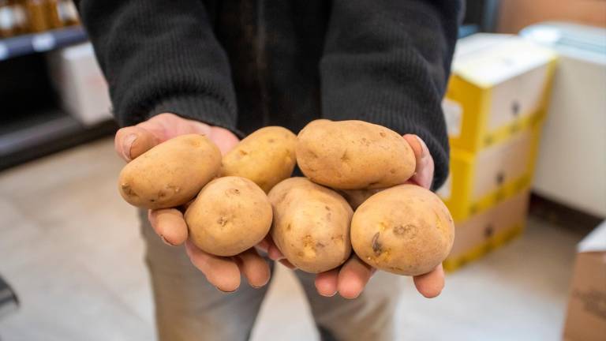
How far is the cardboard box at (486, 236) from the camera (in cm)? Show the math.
Opposite edges: (446, 271), (528, 190)
Real size ≈ 34.7 cm
Apparent size = sqrt((528 - 446)^2 + (271 - 190)^2) = 115 px
Focal length ≈ 570 px
Depth = focal length * real size / apparent size = 570 * 34.7 / 115 = 172.0 cm
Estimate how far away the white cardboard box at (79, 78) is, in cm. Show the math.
Opposite edges: (65, 47), (96, 123)
Real size ≈ 34.2 cm
Apparent size = sqrt((96 - 65)^2 + (123 - 47)^2) = 82 px
Depth = focal length * real size / apparent size = 570 * 34.2 / 82 = 237.7 cm
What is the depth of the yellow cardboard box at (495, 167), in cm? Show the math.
Opposite edges: (438, 193), (537, 146)
Real size ≈ 31.1 cm
Apparent size = sqrt((537 - 438)^2 + (193 - 146)^2) = 110 px
Depth = focal length * real size / apparent size = 570 * 31.1 / 110 = 161.2 cm
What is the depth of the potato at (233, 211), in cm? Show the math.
Opposite edges: (184, 216), (272, 216)
Real size ≈ 9.5 cm
Apparent size = 272 - 184 = 88 px
Depth = focal length * real size / apparent size = 570 * 9.5 / 88 = 61.5 cm
